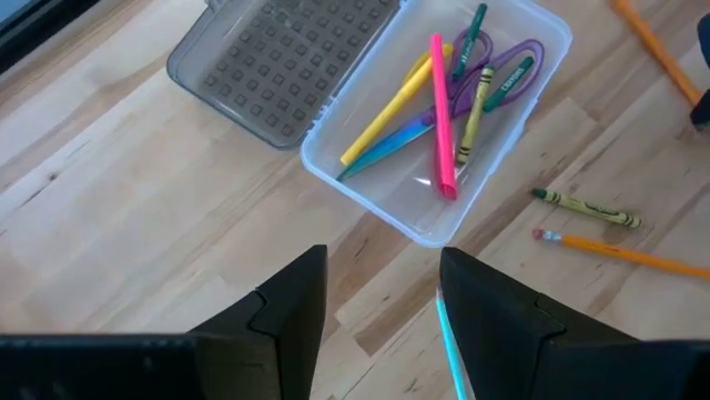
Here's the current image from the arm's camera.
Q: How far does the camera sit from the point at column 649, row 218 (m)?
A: ~0.298 meters
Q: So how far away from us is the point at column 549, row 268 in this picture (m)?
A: ~0.292 meters
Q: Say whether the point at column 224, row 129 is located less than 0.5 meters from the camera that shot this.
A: Yes
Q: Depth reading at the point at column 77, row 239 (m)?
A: ~0.300 meters
